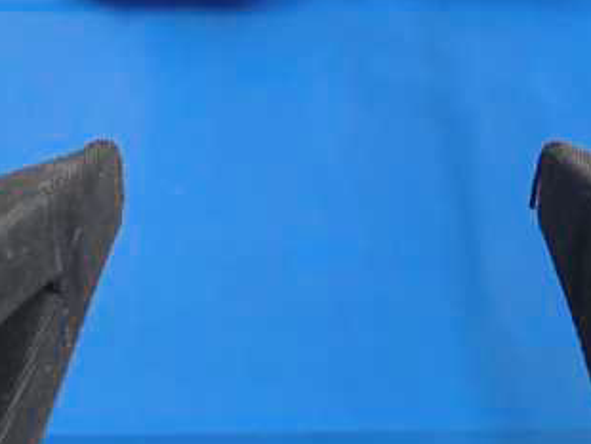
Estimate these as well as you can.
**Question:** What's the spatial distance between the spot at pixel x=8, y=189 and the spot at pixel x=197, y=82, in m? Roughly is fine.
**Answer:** I'd say 0.49 meters.

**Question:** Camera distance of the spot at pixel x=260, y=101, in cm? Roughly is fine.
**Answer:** The spot at pixel x=260, y=101 sits about 62 centimeters away.

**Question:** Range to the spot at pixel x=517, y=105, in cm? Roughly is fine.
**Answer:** That's 63 centimeters.

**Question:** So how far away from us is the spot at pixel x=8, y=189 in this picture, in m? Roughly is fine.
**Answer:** I'd estimate 0.14 meters.

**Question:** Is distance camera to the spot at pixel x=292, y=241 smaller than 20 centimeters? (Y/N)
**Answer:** N

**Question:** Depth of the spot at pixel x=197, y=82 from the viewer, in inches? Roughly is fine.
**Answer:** The camera is 25 inches from the spot at pixel x=197, y=82.

